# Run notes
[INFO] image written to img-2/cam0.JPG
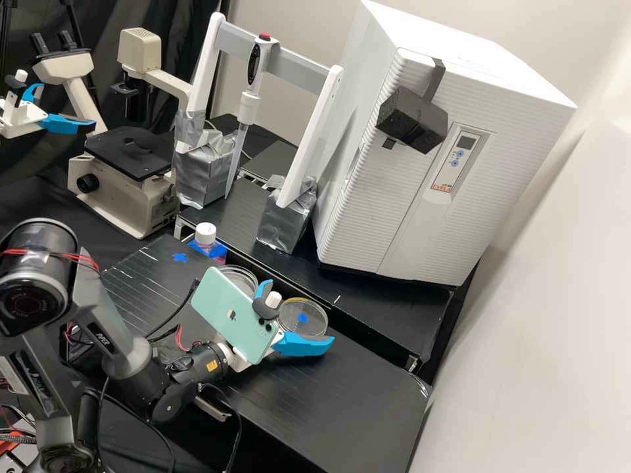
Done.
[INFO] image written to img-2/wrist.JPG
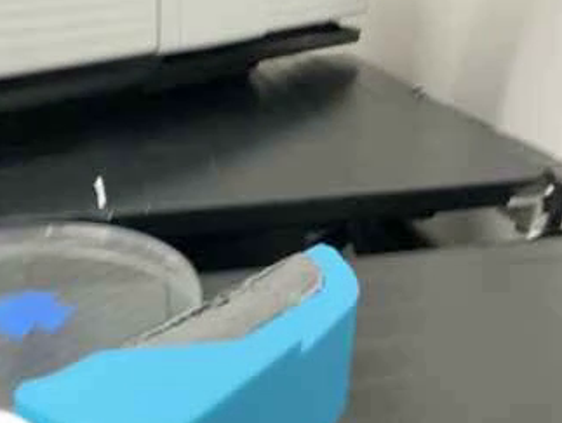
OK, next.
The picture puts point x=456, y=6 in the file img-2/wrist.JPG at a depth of 46.7 centimeters.
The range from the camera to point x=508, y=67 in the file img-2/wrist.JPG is 43.4 centimeters.
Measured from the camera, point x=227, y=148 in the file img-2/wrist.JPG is 35.7 centimeters away.
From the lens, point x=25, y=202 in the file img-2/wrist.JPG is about 29.5 centimeters away.
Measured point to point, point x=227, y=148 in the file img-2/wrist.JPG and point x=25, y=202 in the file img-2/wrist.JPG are 10.1 centimeters apart.
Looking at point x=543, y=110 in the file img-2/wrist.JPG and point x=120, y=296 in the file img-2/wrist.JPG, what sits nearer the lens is point x=120, y=296 in the file img-2/wrist.JPG.
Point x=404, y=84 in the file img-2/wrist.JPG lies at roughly 47.7 centimeters from the camera.
